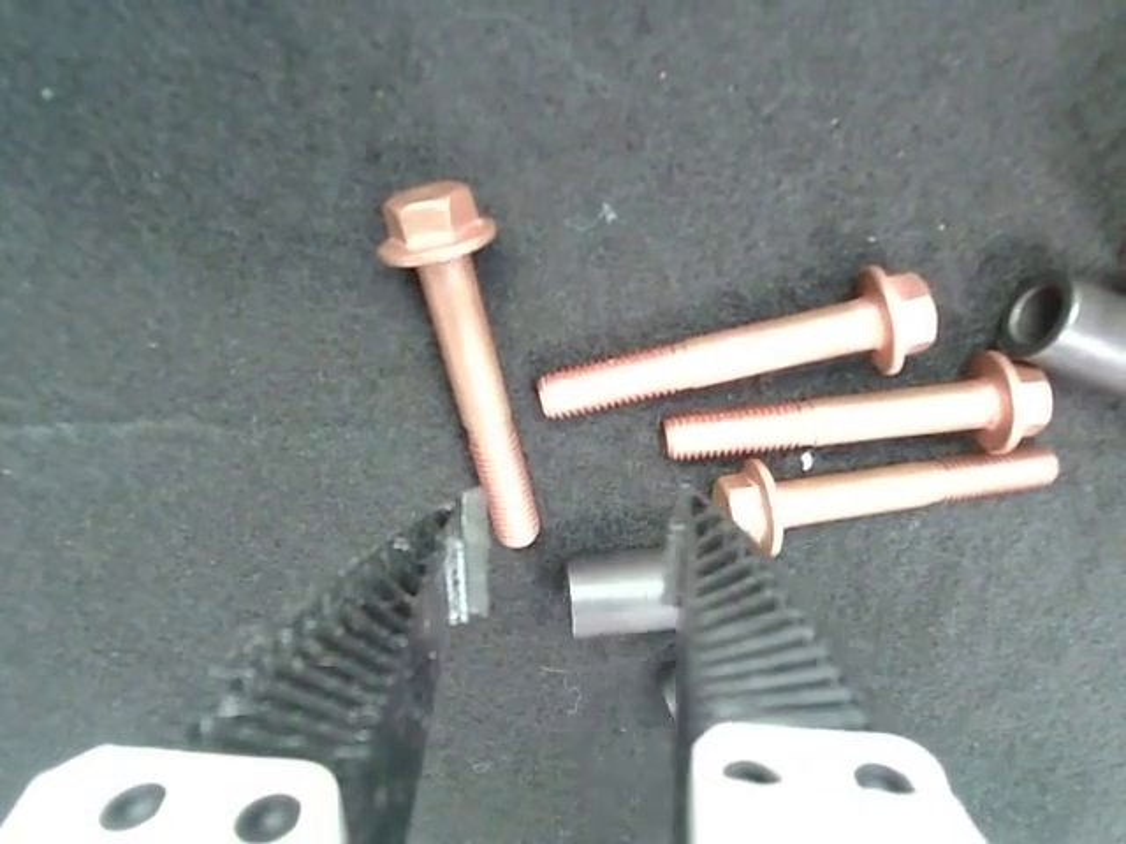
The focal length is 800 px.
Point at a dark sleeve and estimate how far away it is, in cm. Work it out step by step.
Location: (616, 593)
Endpoints: (617, 549), (626, 633)
Apparent span = sqrt((626 - 617)^2 + (633 - 549)^2) = 84 px
Actual span: about 1.6 cm
Distance from the camera = focal length * actual span / apparent span = 800 * 1.6 / 84 = 15.2 cm
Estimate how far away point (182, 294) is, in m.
0.138
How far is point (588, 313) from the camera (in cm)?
13.9
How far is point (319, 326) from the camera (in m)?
0.139
